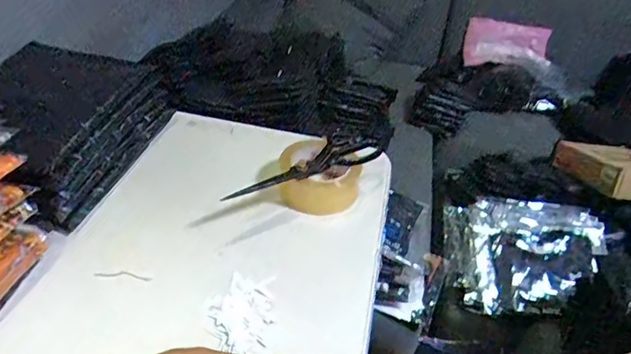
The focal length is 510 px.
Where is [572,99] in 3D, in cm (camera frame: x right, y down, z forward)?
(84.1, -25.3, 166.5)

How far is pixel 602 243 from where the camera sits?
3.449ft

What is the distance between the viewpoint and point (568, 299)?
0.946 metres

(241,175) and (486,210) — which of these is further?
(486,210)

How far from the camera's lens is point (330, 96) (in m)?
1.246

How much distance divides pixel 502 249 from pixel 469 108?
596 millimetres

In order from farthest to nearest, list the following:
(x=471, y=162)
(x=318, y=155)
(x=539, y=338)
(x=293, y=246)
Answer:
(x=471, y=162) → (x=539, y=338) → (x=318, y=155) → (x=293, y=246)

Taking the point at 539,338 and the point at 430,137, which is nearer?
the point at 539,338

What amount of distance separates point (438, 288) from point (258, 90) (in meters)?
0.579

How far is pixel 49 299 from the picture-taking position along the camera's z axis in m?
0.567

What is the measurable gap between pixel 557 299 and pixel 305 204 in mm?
596

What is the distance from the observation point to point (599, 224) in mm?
1083

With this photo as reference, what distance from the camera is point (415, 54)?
151.8cm

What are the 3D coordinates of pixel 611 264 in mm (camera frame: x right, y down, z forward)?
(502, 148, 861)

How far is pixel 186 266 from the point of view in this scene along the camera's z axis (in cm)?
60.1

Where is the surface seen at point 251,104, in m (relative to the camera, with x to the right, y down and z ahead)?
(-0.141, -0.161, 1.125)

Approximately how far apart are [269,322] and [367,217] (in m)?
0.231

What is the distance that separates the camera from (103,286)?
583 millimetres

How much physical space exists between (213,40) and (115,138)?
1.544 feet

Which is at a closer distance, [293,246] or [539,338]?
[293,246]

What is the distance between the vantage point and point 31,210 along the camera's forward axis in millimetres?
555

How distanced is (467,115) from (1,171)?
1263mm

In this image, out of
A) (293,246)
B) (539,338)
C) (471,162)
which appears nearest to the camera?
(293,246)
